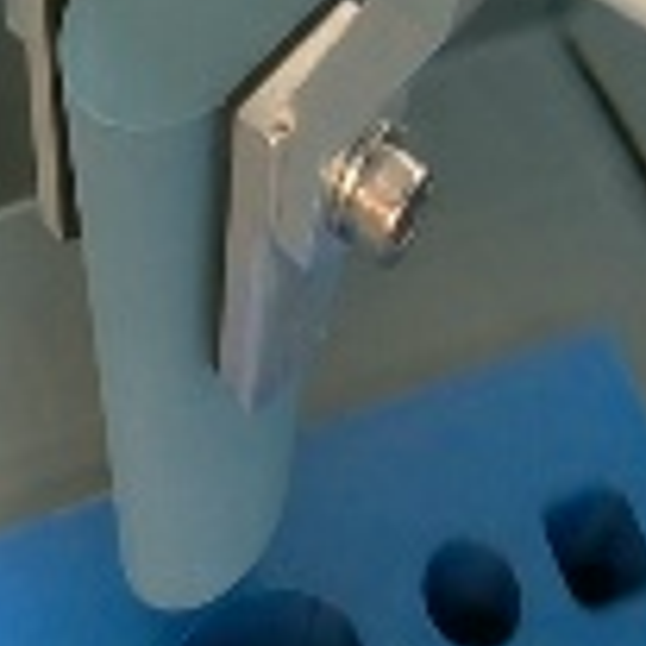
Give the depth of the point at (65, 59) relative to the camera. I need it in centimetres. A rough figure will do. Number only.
12
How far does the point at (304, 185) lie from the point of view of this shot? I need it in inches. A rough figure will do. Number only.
5
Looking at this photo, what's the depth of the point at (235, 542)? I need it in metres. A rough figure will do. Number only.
0.18
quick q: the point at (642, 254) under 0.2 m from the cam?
no
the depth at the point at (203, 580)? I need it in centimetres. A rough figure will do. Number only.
19
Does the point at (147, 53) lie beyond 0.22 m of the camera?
no
